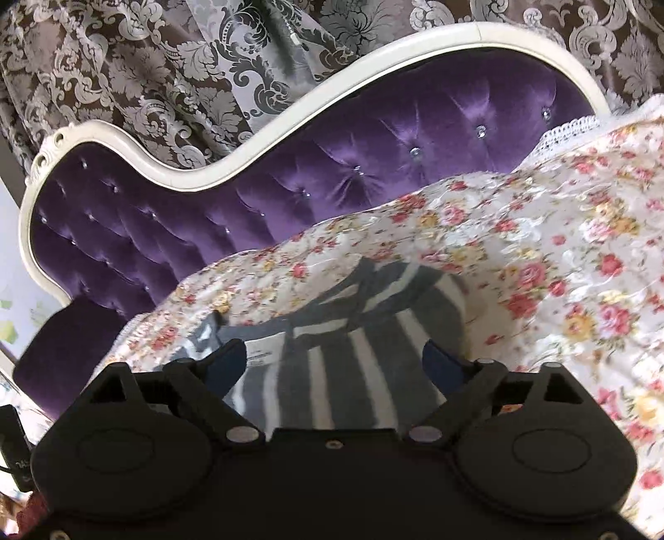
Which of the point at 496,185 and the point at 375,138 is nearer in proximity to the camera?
the point at 496,185

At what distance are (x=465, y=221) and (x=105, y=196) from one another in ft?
2.388

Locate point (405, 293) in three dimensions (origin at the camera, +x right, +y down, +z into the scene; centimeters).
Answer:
(5.9, 1.8, 26.0)

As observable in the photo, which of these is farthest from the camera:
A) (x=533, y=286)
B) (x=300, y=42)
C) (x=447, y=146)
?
(x=447, y=146)

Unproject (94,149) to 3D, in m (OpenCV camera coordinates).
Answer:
(-0.573, -0.292, 0.526)

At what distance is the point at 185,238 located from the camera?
60.1 cm

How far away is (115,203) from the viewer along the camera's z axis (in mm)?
569

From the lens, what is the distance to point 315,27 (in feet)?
0.943

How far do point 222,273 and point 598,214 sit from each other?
0.549m

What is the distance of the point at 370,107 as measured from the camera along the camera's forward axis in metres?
0.376

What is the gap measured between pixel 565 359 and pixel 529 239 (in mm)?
126

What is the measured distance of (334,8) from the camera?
31.8cm

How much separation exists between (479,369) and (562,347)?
12.4cm

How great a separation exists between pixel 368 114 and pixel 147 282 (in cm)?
62.1

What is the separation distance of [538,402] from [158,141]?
69.1cm

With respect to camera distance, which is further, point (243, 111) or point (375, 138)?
point (243, 111)

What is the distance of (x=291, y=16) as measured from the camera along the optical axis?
0.874 feet

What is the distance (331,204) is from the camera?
1.535 ft

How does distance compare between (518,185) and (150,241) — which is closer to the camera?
(518,185)

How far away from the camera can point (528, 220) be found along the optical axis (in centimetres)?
25.9

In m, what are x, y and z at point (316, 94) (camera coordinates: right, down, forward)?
(-0.029, -0.263, 0.403)

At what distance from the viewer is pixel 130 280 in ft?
2.130

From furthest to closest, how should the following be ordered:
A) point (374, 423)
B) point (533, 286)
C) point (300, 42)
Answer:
point (300, 42), point (533, 286), point (374, 423)
